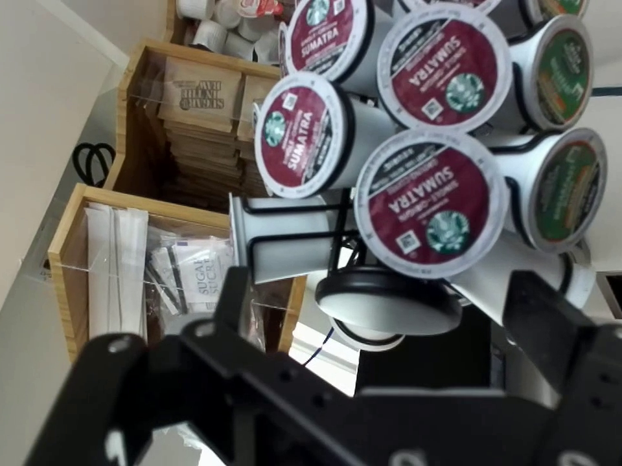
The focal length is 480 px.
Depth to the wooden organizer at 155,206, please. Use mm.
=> ~326 millimeters
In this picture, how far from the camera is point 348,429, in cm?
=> ~7.5 centimeters
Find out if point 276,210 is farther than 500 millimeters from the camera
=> no
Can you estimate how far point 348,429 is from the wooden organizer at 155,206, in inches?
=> ~11.0 inches
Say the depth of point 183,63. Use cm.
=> ~38.6 centimeters
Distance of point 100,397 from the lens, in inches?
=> ~3.5 inches
